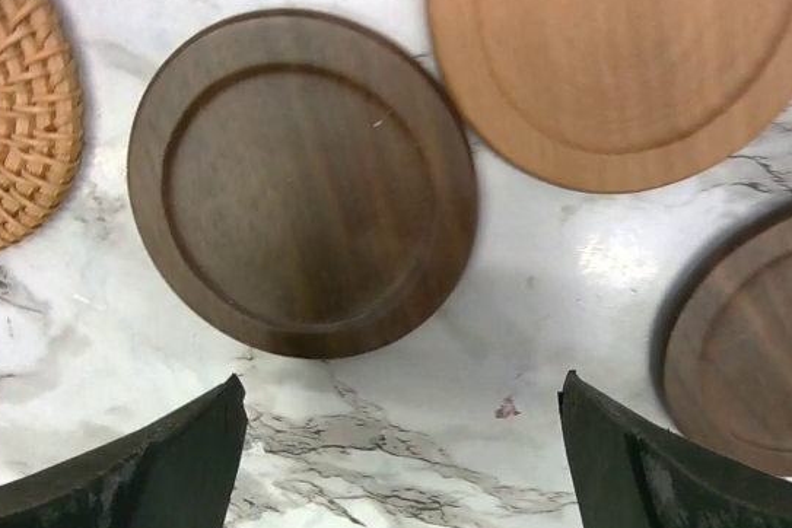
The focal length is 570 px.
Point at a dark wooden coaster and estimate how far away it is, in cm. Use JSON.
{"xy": [299, 171], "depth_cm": 14.2}
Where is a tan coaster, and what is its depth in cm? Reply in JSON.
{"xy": [18, 94], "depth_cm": 13.7}
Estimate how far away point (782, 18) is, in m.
0.123
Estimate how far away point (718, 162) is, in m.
0.137
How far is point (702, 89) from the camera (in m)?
0.130
